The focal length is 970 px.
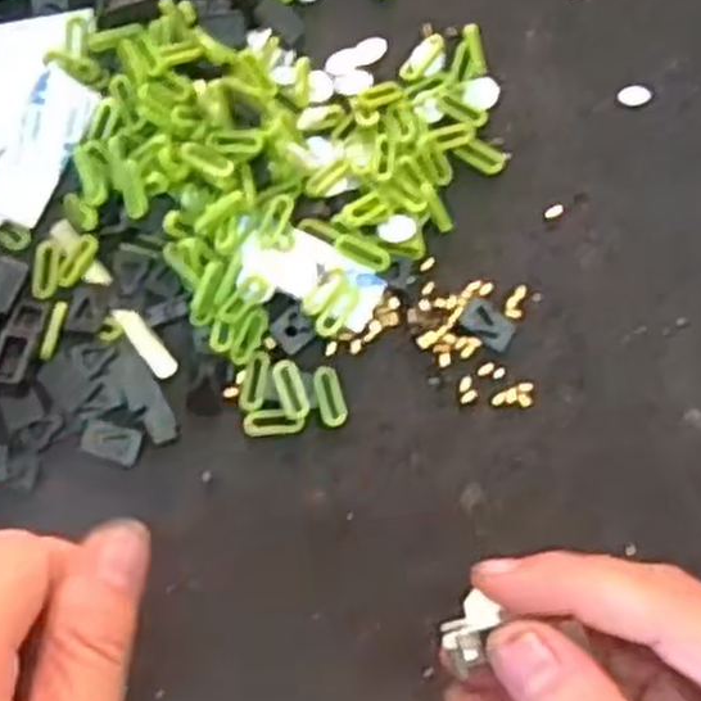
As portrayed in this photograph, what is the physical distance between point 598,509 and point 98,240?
0.19 m

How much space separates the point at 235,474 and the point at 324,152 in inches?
4.49

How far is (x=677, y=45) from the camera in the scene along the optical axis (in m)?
0.35

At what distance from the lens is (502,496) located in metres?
0.32

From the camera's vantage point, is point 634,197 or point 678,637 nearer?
point 678,637

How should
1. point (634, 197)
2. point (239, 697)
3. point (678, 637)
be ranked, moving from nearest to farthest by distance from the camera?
point (678, 637), point (239, 697), point (634, 197)

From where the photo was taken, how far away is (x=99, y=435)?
0.31 meters

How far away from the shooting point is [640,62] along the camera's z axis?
1.150 feet

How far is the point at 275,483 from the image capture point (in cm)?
31.8

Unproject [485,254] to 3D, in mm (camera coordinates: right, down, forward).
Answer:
(46, -33, 334)

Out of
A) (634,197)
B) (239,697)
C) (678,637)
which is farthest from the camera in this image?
(634,197)

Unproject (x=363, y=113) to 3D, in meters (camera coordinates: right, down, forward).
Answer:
(0.005, -0.082, 0.330)

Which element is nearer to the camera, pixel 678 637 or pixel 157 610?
pixel 678 637

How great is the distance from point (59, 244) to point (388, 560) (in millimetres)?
150

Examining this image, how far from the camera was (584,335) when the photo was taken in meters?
0.33

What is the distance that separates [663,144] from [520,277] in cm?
7.4

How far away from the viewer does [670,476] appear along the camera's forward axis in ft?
1.08

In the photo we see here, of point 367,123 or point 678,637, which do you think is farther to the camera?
point 367,123

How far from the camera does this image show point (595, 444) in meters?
0.33

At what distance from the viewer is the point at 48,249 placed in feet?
1.05

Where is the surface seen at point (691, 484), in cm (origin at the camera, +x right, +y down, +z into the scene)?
(11.0, 4.3, 32.9)

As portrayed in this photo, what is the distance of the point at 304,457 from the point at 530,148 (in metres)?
0.13

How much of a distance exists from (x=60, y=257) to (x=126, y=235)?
2.3 centimetres
